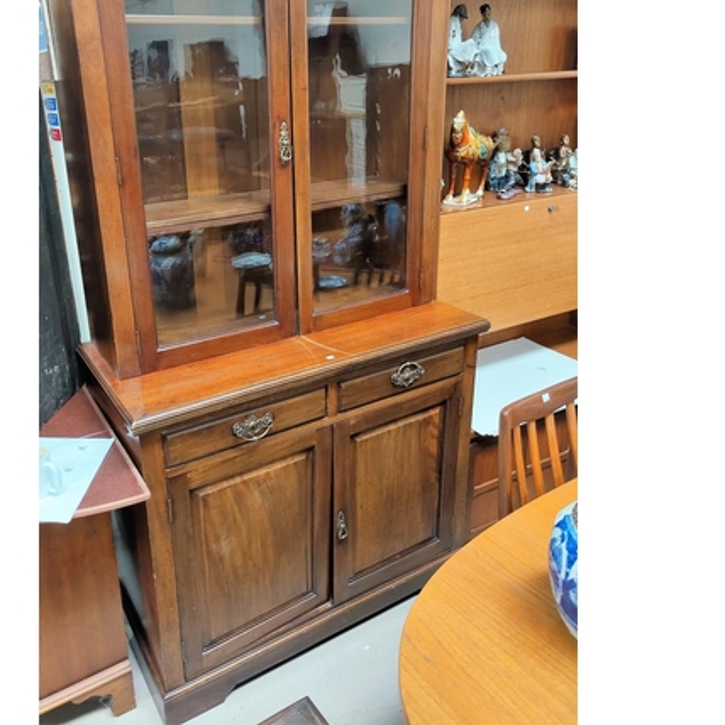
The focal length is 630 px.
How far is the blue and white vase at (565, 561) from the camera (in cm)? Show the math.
Endpoints: (574, 501), (573, 637)
Physical size: about 16.7 cm
Size in pixels = sqrt((574 - 573)^2 + (637 - 501)^2) = 136 px
Depth = focal length * physical size / size in pixels = 630 * 16.7 / 136 = 77.4 cm
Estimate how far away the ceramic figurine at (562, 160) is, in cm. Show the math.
Endpoints: (564, 133), (559, 185)
Physical size: about 18.5 cm
Size in pixels = sqrt((564 - 559)^2 + (185 - 133)^2) = 52 px
Depth = focal length * physical size / size in pixels = 630 * 18.5 / 52 = 224.1 cm
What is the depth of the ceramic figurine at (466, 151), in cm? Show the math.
Endpoints: (463, 110), (444, 204)
Physical size: about 29.5 cm
Size in pixels = sqrt((463 - 444)^2 + (204 - 110)^2) = 96 px
Depth = focal length * physical size / size in pixels = 630 * 29.5 / 96 = 193.6 cm
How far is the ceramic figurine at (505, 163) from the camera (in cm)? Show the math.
Endpoints: (508, 132), (499, 195)
Physical size: about 21.0 cm
Size in pixels = sqrt((508 - 499)^2 + (195 - 132)^2) = 64 px
Depth = focal length * physical size / size in pixels = 630 * 21.0 / 64 = 206.7 cm
